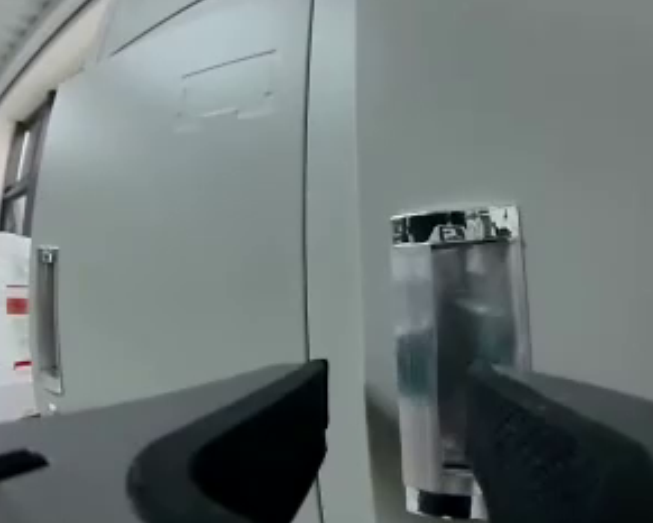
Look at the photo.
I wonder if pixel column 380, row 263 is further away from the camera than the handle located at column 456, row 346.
yes
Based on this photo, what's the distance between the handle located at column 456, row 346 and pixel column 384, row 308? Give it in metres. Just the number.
0.031
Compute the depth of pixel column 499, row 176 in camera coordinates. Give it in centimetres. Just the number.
10.6
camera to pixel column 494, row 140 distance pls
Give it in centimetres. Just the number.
10.6
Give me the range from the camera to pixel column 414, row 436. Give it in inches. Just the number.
4.6
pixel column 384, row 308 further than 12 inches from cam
no
